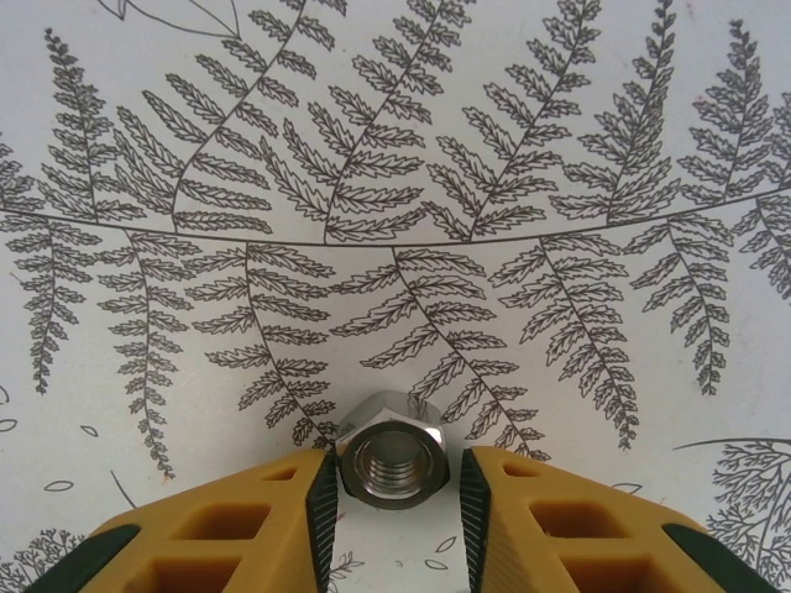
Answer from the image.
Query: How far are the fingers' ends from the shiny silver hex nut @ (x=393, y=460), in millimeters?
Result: Approximately 4 mm.
